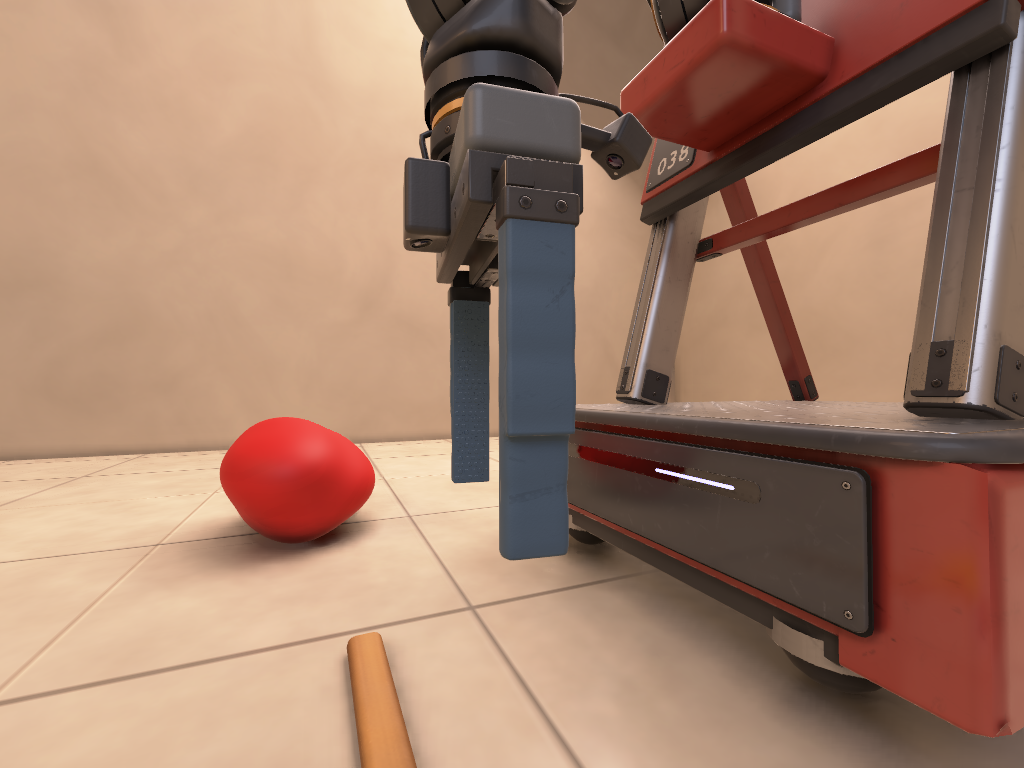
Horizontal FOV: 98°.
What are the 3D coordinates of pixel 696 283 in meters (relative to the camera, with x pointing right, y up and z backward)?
(0.959, 0.523, -2.321)

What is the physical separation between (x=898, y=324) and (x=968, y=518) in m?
1.694

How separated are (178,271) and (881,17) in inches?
76.24

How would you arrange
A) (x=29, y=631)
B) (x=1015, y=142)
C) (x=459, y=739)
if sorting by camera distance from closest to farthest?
(x=459, y=739)
(x=1015, y=142)
(x=29, y=631)

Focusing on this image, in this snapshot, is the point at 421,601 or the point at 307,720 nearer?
the point at 307,720

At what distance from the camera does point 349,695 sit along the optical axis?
0.314 meters

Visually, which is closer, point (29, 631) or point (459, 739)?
point (459, 739)

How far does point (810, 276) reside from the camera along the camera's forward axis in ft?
5.828

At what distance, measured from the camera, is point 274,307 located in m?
1.710

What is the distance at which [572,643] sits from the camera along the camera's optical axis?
1.238 feet

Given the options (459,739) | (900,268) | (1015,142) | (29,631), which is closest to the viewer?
(459,739)

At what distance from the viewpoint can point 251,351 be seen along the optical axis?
66.07 inches

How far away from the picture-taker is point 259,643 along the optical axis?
0.380 meters

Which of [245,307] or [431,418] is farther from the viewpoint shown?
[431,418]

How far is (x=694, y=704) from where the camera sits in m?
0.303

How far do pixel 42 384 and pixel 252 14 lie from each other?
5.004 feet

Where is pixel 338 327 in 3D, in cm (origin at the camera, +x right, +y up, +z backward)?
(-69.9, 22.8, -179.8)

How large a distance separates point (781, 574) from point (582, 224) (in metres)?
2.167

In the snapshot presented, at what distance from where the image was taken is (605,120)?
231.3 centimetres

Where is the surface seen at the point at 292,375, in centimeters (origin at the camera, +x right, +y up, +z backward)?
(-85.1, 3.3, -173.1)

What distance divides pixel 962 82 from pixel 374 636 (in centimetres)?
66.9

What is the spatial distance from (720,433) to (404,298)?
1721 mm

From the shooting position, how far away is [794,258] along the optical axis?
6.026 ft
